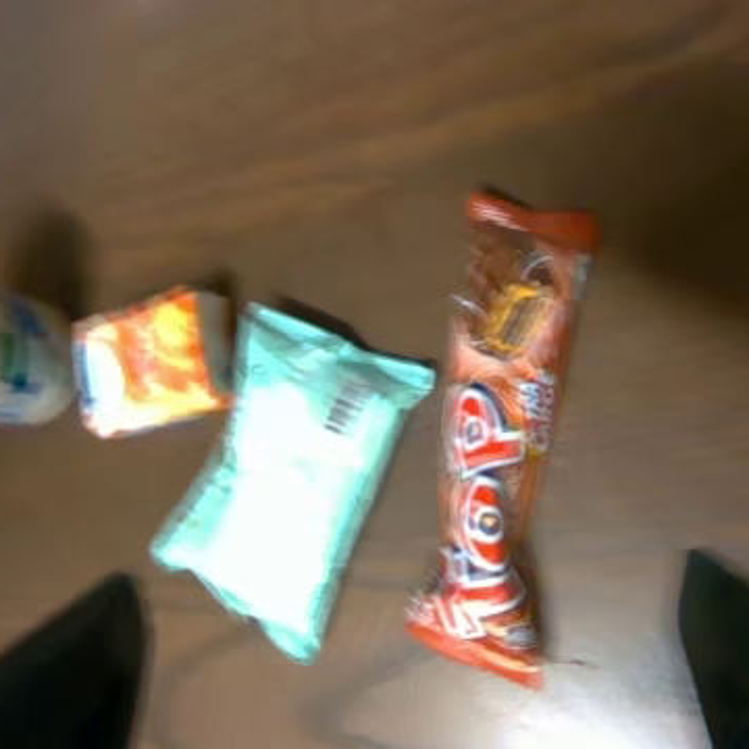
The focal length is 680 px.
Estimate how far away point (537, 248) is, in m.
0.26
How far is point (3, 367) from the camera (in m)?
0.31
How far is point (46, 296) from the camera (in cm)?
37.8
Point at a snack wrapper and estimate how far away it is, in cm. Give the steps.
Pixel: (535, 246)
Edges: (472, 664), (531, 211)
Size in pixels = √((531 - 472)² + (664 - 211)²) = 457 px
Actual size ≈ 17.3 cm
Distance = focal length · actual size / size in pixels = 680 · 17.3 / 457 = 25.7 cm
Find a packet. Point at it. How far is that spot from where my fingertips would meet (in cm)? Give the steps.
Where the fingertips would meet: at (396, 619), depth ≈ 9.5 cm
Packet: at (263, 527), depth ≈ 26.9 cm
Ahead = object depth - fingertip depth = 26.9 - 9.5 = 17.4 cm
Right of the fingertips ≈ -5.3 cm
Down from the fingertips ≈ 2.7 cm
Distance = √(ahead² + right² + down²) = √(17.4² + (-5.3)² + 2.7²) = 18.4 cm
